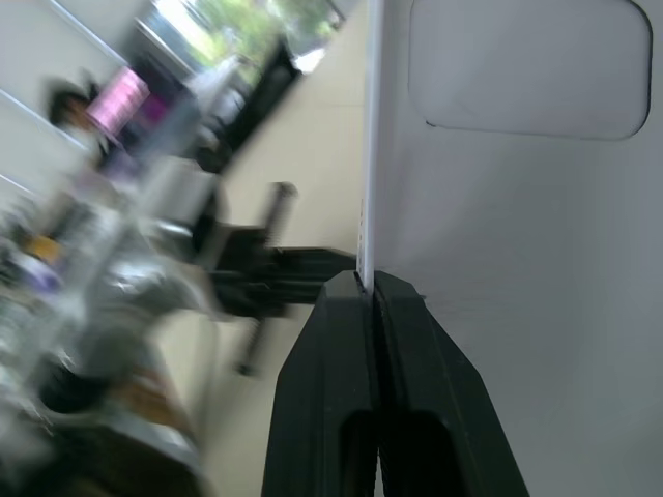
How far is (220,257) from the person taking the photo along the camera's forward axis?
23.7cm

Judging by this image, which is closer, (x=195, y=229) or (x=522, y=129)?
(x=522, y=129)

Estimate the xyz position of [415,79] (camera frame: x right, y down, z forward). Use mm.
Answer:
(28, -52, 125)

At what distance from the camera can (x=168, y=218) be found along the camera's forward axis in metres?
0.212

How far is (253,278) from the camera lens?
23.2cm

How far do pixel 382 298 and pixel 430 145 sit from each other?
0.202ft

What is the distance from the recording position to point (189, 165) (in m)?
0.226

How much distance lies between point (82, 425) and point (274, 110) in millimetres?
560

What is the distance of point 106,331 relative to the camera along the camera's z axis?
0.266 m

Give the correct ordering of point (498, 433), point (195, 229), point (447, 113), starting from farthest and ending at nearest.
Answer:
point (195, 229)
point (447, 113)
point (498, 433)

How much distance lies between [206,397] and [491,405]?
33.7 cm

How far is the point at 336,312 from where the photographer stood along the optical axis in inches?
2.92

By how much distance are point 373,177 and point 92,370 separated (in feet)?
0.882

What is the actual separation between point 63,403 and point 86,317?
0.072m

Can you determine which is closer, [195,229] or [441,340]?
[441,340]

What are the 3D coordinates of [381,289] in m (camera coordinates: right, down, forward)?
(0.011, 0.008, 0.080)

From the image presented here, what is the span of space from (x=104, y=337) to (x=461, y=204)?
24.8 centimetres

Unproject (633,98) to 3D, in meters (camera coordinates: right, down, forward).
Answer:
(0.103, -0.050, 0.136)

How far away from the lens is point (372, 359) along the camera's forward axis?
6.8 cm

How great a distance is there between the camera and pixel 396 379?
63 mm

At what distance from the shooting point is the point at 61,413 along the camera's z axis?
0.281m

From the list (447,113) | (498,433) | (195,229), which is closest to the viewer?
(498,433)

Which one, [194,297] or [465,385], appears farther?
[194,297]
